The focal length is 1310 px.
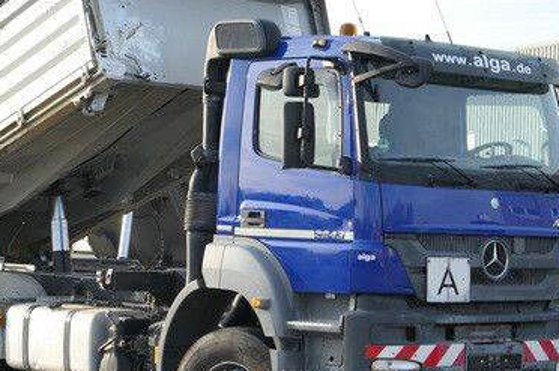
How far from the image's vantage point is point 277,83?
27.5ft

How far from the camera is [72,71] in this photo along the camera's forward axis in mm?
9465

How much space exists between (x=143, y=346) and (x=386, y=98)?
2.65m

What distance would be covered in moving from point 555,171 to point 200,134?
9.94 feet

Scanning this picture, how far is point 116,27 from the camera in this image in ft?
31.0

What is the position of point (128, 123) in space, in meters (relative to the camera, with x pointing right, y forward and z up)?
(-1.19, 10.31, 0.49)

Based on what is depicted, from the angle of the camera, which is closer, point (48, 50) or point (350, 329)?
point (350, 329)

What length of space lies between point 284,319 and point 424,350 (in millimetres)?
868

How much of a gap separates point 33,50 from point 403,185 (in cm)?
340

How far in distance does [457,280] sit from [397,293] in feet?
1.43

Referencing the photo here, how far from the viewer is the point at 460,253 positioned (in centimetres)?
820

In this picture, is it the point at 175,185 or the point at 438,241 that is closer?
the point at 438,241

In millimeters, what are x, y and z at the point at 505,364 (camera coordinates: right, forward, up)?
(1424, 8311, -1126)

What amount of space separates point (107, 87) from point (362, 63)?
2.16 m

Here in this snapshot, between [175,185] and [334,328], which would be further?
[175,185]

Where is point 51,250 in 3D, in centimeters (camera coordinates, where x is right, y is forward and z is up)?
(-199, 1140, -57)

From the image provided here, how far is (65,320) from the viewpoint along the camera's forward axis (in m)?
9.81

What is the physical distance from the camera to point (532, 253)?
8.57 meters

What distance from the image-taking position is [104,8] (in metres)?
9.44

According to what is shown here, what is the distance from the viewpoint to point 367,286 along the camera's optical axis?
25.9 ft

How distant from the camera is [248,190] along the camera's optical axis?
28.1ft
